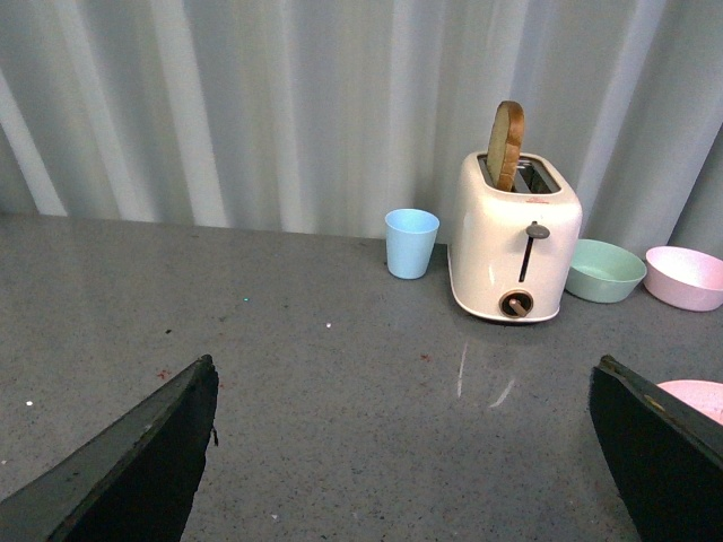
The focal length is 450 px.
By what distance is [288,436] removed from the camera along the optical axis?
0.421 meters

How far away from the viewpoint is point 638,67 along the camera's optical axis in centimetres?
61.2

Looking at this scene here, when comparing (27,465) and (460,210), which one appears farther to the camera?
(460,210)

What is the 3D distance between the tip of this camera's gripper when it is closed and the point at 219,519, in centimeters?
32.5

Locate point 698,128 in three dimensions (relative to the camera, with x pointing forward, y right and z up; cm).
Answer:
(61.6, 46.5, 20.6)

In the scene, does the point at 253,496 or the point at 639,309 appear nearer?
the point at 253,496

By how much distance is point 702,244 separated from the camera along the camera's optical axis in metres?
0.709

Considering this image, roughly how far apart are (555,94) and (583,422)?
474 mm

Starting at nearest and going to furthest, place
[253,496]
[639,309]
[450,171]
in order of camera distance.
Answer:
[253,496]
[639,309]
[450,171]

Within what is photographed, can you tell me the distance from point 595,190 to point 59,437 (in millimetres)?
772

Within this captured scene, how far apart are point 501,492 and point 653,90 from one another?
1.996ft

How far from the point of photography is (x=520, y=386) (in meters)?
0.484

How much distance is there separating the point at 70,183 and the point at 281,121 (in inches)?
16.82

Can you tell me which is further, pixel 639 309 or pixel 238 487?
pixel 639 309

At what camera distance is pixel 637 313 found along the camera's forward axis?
1.998ft

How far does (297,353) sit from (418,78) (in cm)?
41.9

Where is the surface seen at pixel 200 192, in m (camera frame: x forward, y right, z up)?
(0.758, -0.270, 0.143)

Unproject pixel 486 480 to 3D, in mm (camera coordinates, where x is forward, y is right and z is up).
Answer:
(386, 108, -175)

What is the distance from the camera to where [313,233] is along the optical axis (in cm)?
79.4

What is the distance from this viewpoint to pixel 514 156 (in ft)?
1.762

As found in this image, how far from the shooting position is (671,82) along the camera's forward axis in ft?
2.052

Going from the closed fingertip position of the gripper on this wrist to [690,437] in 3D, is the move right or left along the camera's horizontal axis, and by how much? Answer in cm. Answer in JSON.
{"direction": "right", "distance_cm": 4.5}

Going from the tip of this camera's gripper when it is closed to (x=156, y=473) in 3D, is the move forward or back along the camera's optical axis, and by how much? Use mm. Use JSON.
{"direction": "back", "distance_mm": 28}

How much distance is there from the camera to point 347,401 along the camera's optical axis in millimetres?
460

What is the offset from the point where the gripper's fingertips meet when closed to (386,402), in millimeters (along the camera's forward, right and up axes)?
(360, 18, -107)

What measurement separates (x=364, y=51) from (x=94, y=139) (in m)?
0.470

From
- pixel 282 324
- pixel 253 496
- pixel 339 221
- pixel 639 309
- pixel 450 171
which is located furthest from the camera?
pixel 339 221
